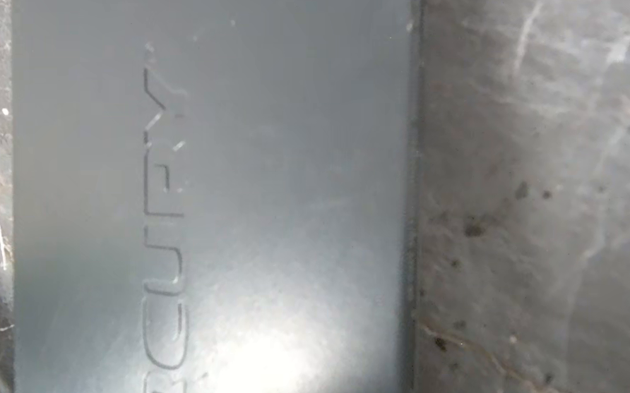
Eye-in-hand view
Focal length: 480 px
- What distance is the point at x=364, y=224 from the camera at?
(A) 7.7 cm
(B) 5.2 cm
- (A) 7.7 cm
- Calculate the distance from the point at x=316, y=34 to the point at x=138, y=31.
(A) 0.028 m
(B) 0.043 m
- (B) 0.043 m
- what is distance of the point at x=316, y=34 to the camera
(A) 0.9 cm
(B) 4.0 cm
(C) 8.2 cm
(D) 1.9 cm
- (C) 8.2 cm
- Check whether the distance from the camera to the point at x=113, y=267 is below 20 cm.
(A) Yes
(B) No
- (A) Yes
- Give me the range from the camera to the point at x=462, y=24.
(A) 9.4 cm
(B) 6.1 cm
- (A) 9.4 cm
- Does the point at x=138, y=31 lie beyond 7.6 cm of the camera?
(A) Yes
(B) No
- (A) Yes
